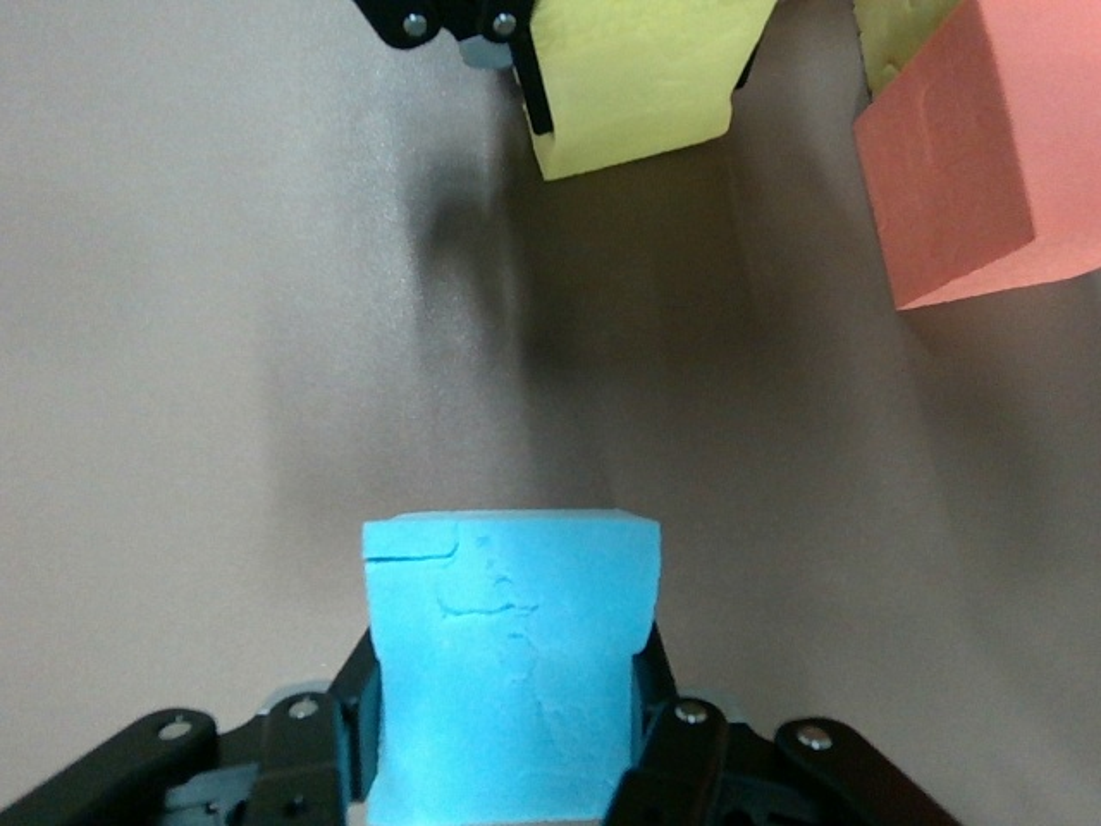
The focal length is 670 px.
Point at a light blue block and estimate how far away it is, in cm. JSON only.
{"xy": [513, 615], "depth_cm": 13.3}
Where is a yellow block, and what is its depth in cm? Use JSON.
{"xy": [640, 73], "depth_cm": 16.2}
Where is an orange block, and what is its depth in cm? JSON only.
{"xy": [981, 141], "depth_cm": 16.1}
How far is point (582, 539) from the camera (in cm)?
13.7
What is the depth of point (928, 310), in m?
0.206
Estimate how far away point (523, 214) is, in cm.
20.3
